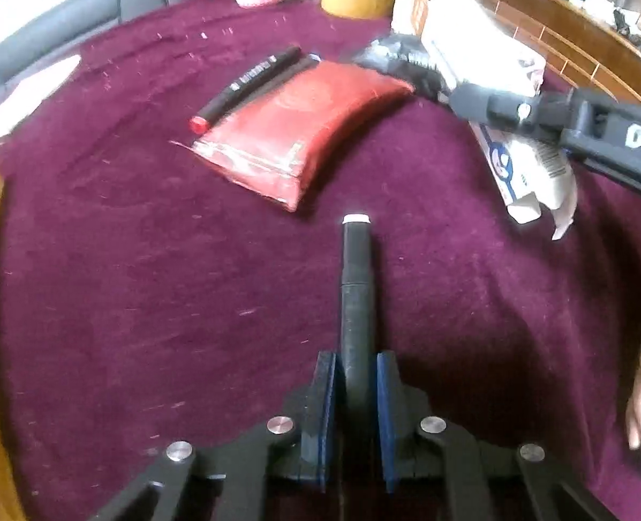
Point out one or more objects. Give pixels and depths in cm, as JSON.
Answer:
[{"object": "black red-capped marker", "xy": [244, 90], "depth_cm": 23.5}, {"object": "red foil packet", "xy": [298, 125], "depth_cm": 19.2}, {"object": "maroon tablecloth", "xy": [137, 291], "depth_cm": 16.2}]

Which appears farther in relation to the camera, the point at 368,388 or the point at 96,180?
the point at 96,180

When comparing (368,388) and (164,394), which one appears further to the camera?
(164,394)

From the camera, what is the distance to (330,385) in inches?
3.86

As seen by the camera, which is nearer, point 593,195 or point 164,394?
point 164,394

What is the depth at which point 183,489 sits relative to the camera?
0.05m

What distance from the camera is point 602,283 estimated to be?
0.16 m

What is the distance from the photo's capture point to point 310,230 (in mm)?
181

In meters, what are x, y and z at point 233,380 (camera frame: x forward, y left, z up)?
(0.139, 0.040, -0.054)

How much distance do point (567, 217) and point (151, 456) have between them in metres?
0.22

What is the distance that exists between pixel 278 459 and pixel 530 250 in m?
0.18

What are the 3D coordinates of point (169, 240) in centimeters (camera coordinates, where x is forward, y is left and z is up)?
(17.8, 8.9, 1.3)

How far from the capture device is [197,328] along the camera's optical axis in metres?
0.15

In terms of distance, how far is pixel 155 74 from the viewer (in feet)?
0.94

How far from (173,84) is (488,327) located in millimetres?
337

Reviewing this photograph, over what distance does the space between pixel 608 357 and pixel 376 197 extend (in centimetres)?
18.0

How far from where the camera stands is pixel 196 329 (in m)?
0.15

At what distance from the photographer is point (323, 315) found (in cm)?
15.6
